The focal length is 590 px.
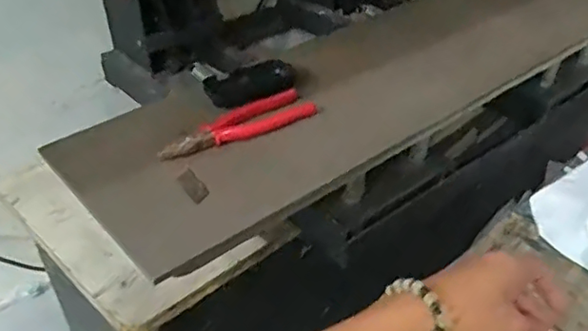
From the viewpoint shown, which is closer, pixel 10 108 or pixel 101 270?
pixel 101 270

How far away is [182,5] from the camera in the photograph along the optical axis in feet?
3.115

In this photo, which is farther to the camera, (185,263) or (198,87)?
(198,87)

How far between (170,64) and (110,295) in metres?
0.497

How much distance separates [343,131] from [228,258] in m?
0.189

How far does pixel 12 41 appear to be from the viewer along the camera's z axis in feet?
2.816

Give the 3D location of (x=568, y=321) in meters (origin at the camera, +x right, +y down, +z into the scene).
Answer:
(0.298, 0.169, 0.637)

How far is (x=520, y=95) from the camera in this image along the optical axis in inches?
33.82

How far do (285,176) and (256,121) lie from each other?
0.326ft

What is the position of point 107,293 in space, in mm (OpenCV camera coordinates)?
(-200, 138, 631)

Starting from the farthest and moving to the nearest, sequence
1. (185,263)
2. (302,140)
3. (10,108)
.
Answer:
(10,108)
(302,140)
(185,263)

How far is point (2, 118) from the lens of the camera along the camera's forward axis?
96.8 cm

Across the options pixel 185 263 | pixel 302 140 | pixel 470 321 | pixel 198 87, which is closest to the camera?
pixel 470 321

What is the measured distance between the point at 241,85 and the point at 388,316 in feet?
1.300

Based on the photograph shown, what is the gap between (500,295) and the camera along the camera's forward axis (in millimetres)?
422

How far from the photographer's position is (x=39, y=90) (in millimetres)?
980

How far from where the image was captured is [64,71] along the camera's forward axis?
0.996 meters

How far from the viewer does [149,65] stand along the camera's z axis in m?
0.982

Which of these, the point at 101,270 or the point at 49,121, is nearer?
the point at 101,270

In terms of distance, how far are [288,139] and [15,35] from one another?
0.485 m

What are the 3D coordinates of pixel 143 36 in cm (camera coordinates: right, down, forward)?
(-24.3, -20.8, 94.7)

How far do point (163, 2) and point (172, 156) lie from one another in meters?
0.428

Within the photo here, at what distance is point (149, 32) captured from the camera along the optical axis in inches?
37.47
